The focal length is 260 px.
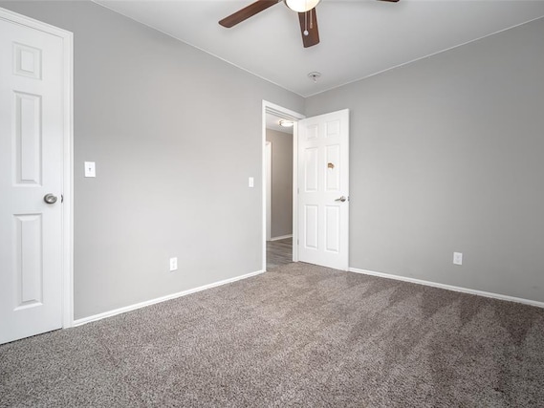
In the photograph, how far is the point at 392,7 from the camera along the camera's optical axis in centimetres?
207

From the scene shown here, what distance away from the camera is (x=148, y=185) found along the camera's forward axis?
2.25m

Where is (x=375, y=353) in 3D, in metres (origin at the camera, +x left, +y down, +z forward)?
(-0.62, 0.90, 1.61)

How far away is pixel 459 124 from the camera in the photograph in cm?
269

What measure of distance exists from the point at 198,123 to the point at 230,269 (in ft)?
5.32

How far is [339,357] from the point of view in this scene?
155 cm

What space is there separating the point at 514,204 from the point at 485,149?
560 millimetres

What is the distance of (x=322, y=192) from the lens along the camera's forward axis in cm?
364

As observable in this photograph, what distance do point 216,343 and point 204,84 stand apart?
236 centimetres

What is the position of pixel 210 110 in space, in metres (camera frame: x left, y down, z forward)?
(0.64, -0.98, 2.72)

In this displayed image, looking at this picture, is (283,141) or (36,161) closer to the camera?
(36,161)

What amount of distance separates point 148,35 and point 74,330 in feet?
7.94

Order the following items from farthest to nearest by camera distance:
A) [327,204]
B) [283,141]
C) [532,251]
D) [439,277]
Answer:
[283,141], [327,204], [439,277], [532,251]

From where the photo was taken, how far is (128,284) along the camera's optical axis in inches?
84.2

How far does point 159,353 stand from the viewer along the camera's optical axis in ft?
5.13

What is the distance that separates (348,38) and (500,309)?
2.72 m

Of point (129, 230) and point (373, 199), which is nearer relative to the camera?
point (129, 230)

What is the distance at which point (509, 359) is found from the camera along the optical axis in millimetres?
1567

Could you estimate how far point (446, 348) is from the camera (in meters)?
1.68

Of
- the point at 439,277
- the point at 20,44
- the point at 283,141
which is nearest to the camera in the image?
the point at 20,44

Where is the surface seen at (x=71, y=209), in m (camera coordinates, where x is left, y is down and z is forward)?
(1.45, 0.04, 1.84)

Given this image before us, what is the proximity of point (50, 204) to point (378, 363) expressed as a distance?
2340 millimetres
